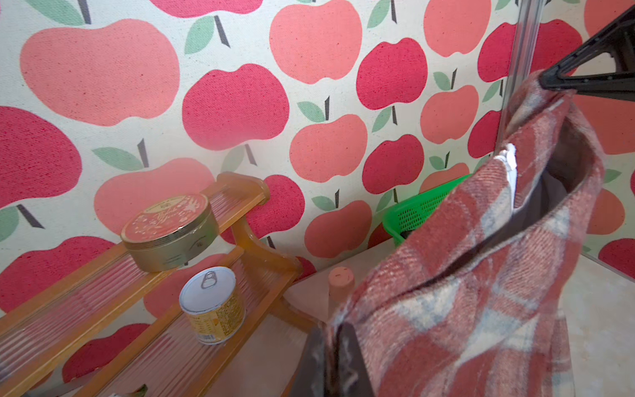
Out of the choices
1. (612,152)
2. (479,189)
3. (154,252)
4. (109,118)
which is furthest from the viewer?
(612,152)

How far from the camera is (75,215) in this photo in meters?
0.464

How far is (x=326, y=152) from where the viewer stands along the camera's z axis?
608 millimetres

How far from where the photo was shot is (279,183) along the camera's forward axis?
0.593 meters

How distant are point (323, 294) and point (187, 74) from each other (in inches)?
18.99

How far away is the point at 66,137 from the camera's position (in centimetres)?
41.8

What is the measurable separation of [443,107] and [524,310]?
0.605m

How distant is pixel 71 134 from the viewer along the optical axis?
418mm

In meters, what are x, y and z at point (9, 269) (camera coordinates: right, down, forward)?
(-0.463, 0.099, 0.456)

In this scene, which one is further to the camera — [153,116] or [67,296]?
[153,116]

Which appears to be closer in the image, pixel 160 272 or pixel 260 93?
pixel 160 272

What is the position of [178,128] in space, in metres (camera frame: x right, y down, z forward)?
(-0.228, -0.110, 0.474)

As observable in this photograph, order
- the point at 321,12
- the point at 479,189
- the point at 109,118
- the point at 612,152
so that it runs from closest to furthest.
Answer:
the point at 479,189 → the point at 109,118 → the point at 321,12 → the point at 612,152

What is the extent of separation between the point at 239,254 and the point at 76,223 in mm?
254

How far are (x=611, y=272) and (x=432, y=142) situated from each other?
0.452m

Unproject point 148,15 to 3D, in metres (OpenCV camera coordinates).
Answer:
(-0.240, -0.245, 0.397)

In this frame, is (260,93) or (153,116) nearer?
(153,116)

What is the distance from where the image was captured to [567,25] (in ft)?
1.901

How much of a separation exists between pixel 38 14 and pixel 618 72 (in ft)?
2.017

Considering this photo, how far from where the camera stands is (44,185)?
0.431m

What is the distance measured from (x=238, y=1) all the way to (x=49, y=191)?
0.390 m

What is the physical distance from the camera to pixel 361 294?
102 mm

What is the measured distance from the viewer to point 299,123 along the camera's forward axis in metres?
0.558
